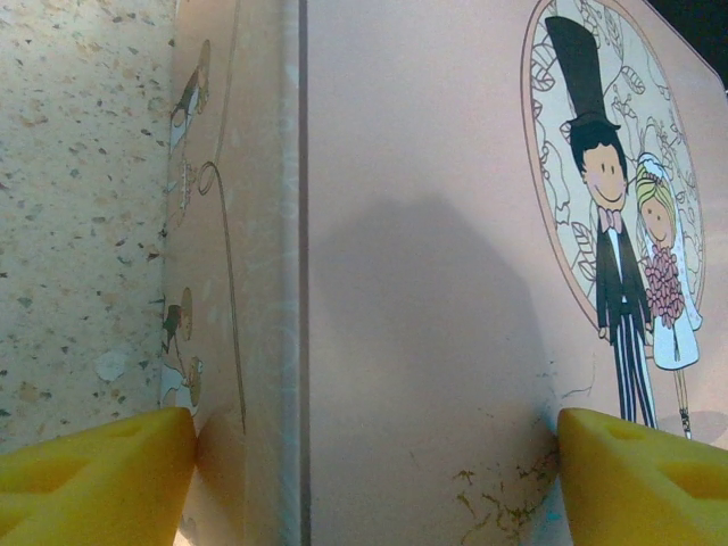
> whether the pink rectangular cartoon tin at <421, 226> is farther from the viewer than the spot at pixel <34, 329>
no
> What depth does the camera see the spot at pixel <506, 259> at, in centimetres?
9.4 cm
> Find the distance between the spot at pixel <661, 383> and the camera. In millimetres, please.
124 mm
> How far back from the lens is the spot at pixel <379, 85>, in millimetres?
81 mm
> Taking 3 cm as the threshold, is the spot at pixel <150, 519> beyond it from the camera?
yes
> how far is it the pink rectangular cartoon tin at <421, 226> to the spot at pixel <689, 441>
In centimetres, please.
5.9 cm
